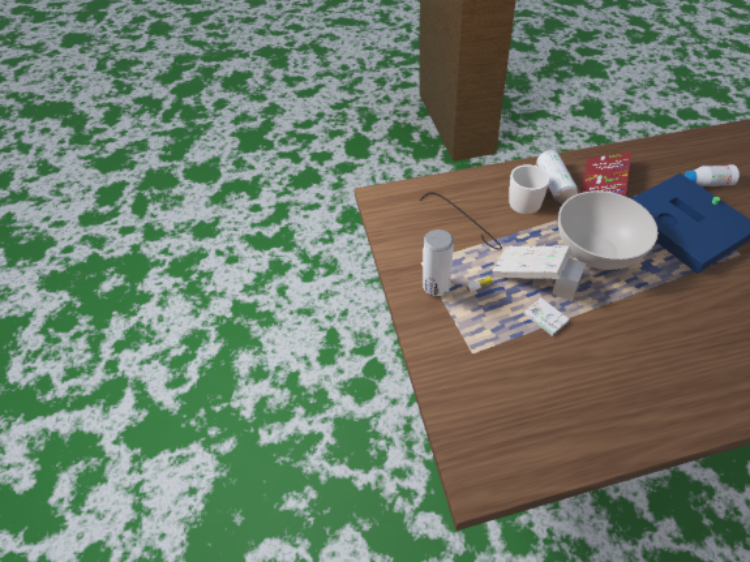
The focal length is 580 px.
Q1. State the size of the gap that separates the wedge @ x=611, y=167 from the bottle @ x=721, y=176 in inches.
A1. 5.0

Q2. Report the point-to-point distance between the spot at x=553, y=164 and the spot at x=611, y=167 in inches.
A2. 5.7

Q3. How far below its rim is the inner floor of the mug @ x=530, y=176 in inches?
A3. 2.8

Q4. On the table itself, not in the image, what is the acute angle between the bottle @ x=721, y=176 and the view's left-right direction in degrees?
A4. 2

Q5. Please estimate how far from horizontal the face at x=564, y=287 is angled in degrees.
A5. 90

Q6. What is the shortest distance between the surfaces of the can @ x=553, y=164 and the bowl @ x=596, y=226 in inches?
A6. 2.1

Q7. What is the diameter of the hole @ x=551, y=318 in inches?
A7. 0.9

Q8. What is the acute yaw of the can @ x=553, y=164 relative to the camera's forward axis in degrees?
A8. 4

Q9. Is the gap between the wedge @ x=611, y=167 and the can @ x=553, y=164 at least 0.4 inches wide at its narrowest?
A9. Yes

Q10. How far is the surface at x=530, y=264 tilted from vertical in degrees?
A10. 63

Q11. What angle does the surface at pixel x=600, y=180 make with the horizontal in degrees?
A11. 25

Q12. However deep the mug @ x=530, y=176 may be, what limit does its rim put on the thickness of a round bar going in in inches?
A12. 2.9

